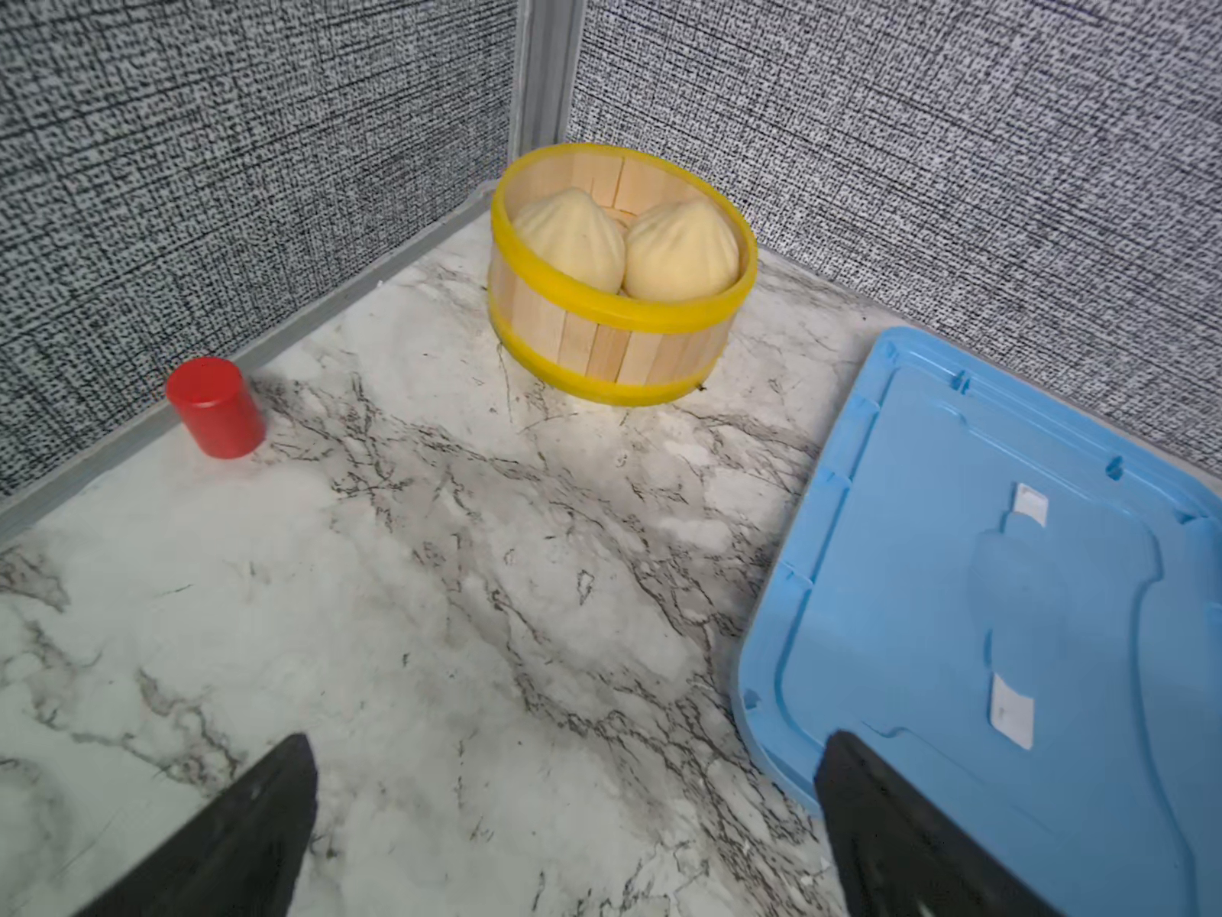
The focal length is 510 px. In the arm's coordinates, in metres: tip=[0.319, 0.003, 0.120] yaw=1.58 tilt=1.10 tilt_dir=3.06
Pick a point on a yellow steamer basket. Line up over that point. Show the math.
Yellow steamer basket: pixel (627, 351)
Spot straight below the gripper: (502, 818)
Error right in the picture: about 0.053 m
Error up in the picture: about 0.199 m
Picture right, in the arm's axes = (cos(yaw), sin(yaw)) = (cos(1.58), sin(1.58)) = (-0.009, 1.000)
Picture up, in the arm's axes = (-sin(yaw), cos(yaw)) = (-1.000, -0.009)
Move = error right * picture right + error up * picture up = 0.053 * (-0.009, 1.000) + 0.199 * (-1.000, -0.009) = (-0.199, 0.051) m
New position = tip + move = (0.319, 0.003) + (-0.199, 0.051) = (0.120, 0.054) m
Distance to move = sqrt((-0.199)^2 + 0.051^2) = 0.205 m
Already lined up (within 0.02 m)? 0.205 >= 0.02, so no
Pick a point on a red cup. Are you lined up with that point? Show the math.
Red cup: pixel (209, 396)
Spot straight below the gripper: (502, 818)
Error right in the picture: about -0.139 m
Error up in the picture: about 0.142 m
Picture right, in the arm's axes = (cos(yaw), sin(yaw)) = (cos(1.58), sin(1.58)) = (-0.009, 1.000)
Picture up, in the arm's axes = (-sin(yaw), cos(yaw)) = (-1.000, -0.009)
Move = error right * picture right + error up * picture up = -0.139 * (-0.009, 1.000) + 0.142 * (-1.000, -0.009) = (-0.141, -0.140) m
New position = tip + move = (0.319, 0.003) + (-0.141, -0.140) = (0.178, -0.137) m
Distance to move = sqrt((-0.141)^2 + (-0.140)^2) = 0.199 m
Lined up (within 0.02 m)? 0.199 >= 0.02, so no
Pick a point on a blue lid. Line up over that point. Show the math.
Blue lid: pixel (1013, 613)
Spot straight below the gripper: (502, 818)
Error right in the picture: about 0.262 m
Error up in the picture: about 0.085 m
Picture right, in the arm's axes = (cos(yaw), sin(yaw)) = (cos(1.58), sin(1.58)) = (-0.009, 1.000)
Picture up, in the arm's axes = (-sin(yaw), cos(yaw)) = (-1.000, -0.009)
Move = error right * picture right + error up * picture up = 0.262 * (-0.009, 1.000) + 0.085 * (-1.000, -0.009) = (-0.087, 0.261) m
New position = tip + move = (0.319, 0.003) + (-0.087, 0.261) = (0.232, 0.264) m
Distance to move = sqrt((-0.087)^2 + 0.261^2) = 0.275 m
Already lined up (within 0.02 m)? 0.275 >= 0.02, so no
